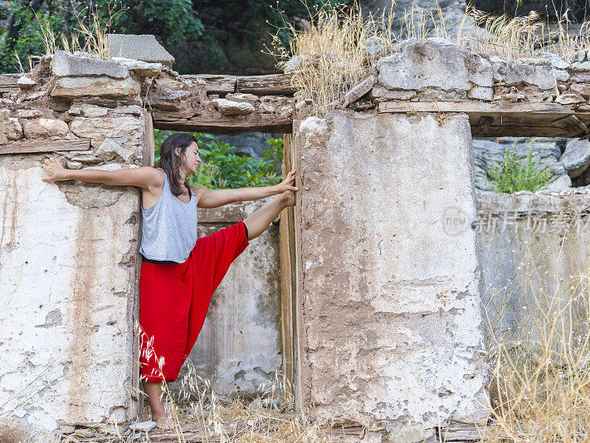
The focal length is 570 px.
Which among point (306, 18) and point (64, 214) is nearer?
point (64, 214)

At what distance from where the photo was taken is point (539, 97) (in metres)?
3.69

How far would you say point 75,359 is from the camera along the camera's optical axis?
3210 mm

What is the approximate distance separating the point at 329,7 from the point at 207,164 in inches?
107

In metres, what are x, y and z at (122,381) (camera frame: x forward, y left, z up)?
(3.22, 0.97, -0.90)

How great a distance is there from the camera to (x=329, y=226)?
3388 mm

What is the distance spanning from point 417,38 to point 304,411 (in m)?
2.42

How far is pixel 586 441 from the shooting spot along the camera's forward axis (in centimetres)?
255

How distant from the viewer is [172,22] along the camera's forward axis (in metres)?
7.41

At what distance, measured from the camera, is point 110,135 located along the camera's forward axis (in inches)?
137

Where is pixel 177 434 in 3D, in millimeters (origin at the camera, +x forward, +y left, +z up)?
(3105, 634, -1152)

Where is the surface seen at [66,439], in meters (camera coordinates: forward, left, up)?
(3.11, 1.24, -1.18)

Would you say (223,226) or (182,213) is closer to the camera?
(182,213)

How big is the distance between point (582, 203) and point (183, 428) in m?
4.46

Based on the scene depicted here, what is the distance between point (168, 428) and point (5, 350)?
1010 mm

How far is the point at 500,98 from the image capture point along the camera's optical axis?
12.0 feet

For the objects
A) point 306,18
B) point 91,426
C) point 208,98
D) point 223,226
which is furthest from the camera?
point 306,18

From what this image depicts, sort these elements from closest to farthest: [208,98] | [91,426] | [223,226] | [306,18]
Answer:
[91,426], [208,98], [223,226], [306,18]

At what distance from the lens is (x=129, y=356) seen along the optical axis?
10.7ft

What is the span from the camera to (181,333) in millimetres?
3496

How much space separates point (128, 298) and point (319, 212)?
122 cm

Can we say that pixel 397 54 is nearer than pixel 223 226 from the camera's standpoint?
Yes

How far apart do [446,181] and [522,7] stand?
7116 mm
